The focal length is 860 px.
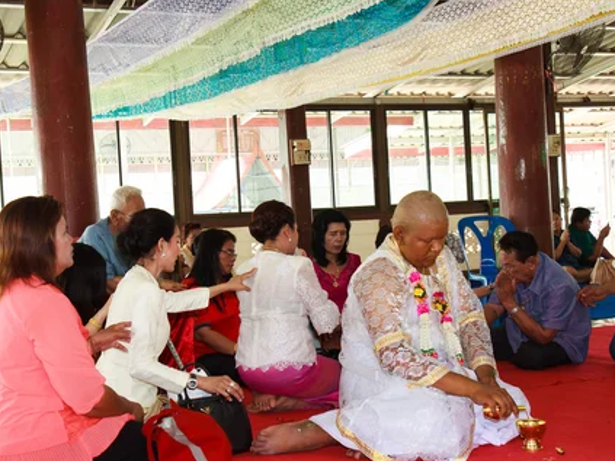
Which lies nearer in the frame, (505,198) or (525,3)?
(525,3)

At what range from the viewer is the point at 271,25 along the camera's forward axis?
468cm

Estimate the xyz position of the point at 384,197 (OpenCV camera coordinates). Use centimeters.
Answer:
(116, -50, 1297)

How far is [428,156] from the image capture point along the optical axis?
1340 centimetres

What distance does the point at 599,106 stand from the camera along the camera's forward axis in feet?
47.1

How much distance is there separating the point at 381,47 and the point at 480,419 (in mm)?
2645

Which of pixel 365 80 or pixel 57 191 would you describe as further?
pixel 365 80

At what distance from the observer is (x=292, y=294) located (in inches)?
155

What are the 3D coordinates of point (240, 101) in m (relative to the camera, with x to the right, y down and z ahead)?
(-0.49, -0.95, 6.33)

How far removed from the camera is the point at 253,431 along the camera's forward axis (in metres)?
3.82

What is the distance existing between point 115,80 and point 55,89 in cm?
177

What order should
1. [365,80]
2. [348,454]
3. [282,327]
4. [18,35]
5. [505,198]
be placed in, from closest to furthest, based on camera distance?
[348,454], [282,327], [365,80], [505,198], [18,35]

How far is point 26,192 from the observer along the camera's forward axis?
1095 cm

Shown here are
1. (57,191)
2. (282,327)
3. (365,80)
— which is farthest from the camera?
(365,80)

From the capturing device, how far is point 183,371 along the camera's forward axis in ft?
10.2

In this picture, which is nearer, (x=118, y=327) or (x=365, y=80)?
(x=118, y=327)

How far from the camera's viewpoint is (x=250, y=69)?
5784 millimetres

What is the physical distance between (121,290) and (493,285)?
3.12 m

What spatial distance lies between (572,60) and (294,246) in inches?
215

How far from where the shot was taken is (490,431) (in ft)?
10.7

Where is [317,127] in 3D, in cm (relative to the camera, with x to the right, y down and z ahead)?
(15, -152, 1273)

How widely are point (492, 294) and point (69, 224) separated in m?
2.66

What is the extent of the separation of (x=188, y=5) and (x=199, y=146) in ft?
23.7
